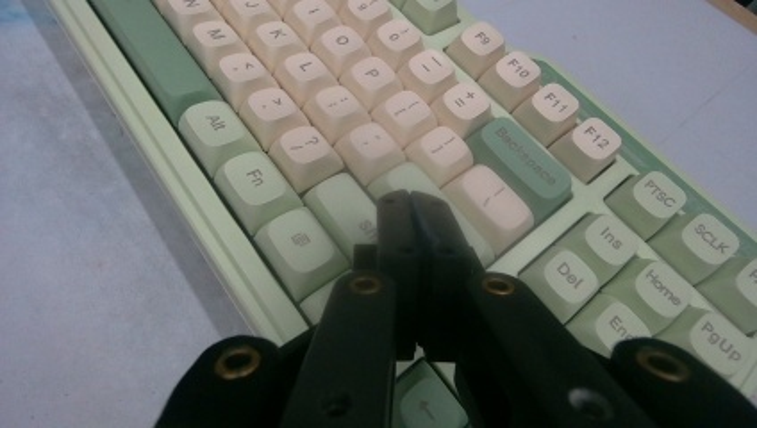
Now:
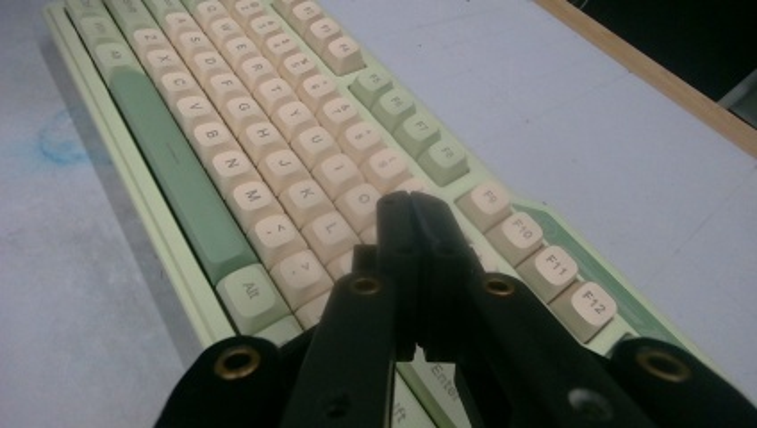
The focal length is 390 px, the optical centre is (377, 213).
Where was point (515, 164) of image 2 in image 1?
[510, 40]
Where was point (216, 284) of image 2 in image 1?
[178, 121]
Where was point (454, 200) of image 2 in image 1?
[443, 49]
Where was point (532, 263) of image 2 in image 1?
[529, 102]
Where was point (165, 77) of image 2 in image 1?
out of view
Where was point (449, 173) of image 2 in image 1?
[436, 19]
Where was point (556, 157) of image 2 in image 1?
[555, 34]
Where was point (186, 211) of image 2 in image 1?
[139, 47]
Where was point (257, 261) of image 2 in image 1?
[224, 102]
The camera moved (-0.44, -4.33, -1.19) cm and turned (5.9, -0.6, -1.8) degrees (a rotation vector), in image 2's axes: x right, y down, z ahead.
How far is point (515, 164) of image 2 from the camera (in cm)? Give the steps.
Match in image 1: (510, 40)
Lens distortion: small
With the camera's turn undone = (510, 40) rotated by (-5.9, 0.6, 1.8) degrees = (514, 90)
Disparity in y = 90 − 164 = -74 px
Pixels from centre = 90 − 213 = -123 px
Depth = (focal length × move down − pixels from centre × move ahead) / disparity = (390 × (-4.33) − (-123) × (-1.19)) / (-74) = (-1688.7 − 146.37) / (-74) = -1835.07 / (-74) = 24.8 cm
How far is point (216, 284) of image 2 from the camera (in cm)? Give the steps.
Match in image 1: (178, 121)
Lens distortion: small
With the camera's turn undone = (178, 121) rotated by (-5.9, 0.6, 1.8) degrees = (189, 157)
Disparity in y = 157 − 284 = -127 px
Pixels from centre = 157 − 213 = -56 px
Depth = (focal length × move down − pixels from centre × move ahead) / disparity = (390 × (-4.33) − (-56) × (-1.19)) / (-127) = (-1688.7 − 66.64) / (-127) = -1755.34 / (-127) = 13.8 cm
